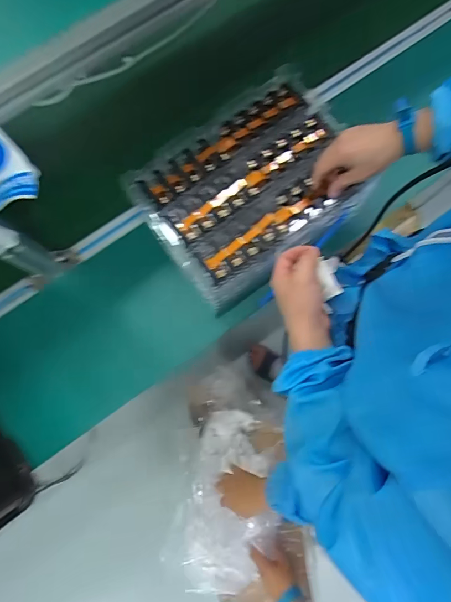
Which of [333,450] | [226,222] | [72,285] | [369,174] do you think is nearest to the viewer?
[333,450]

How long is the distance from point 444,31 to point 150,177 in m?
0.750

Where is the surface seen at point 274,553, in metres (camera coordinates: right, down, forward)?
(0.111, 0.568, 0.848)

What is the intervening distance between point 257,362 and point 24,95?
4.131 ft

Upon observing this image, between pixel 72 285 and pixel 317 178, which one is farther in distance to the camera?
pixel 72 285

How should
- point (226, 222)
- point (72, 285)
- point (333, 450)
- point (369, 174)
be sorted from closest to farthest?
point (333, 450) < point (369, 174) < point (226, 222) < point (72, 285)

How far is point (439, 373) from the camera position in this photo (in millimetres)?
264

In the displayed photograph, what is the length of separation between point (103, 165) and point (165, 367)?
0.483 m

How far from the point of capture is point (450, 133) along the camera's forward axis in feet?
1.606

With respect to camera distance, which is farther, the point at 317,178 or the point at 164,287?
the point at 164,287

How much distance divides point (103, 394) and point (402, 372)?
25.29 inches

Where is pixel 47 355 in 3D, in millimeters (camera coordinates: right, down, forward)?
(-363, 111, 773)

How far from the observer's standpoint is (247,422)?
100.7 centimetres

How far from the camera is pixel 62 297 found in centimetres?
75.5

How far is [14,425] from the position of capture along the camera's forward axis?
758 mm

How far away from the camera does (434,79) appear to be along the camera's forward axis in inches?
33.19

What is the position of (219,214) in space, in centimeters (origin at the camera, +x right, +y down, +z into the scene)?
(-1.0, -15.3, 66.5)

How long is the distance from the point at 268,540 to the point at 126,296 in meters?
0.624

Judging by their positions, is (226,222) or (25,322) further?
(25,322)

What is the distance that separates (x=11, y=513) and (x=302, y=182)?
794mm

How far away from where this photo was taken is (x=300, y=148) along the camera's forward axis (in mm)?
673

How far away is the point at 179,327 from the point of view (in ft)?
2.620

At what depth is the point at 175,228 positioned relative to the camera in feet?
2.177
